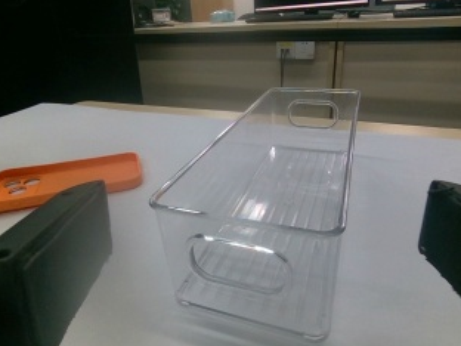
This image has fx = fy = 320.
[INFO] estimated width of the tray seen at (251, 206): 9.9 centimeters.
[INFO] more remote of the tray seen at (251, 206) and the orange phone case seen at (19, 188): The orange phone case.
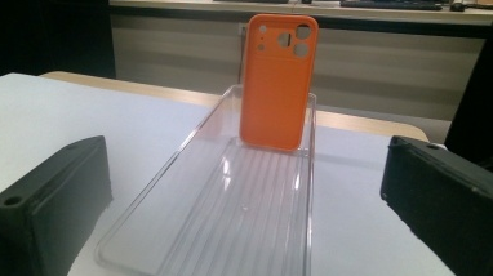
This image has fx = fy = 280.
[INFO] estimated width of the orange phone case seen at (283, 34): 7.4 centimeters.
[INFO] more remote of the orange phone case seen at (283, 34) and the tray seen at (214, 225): The orange phone case.
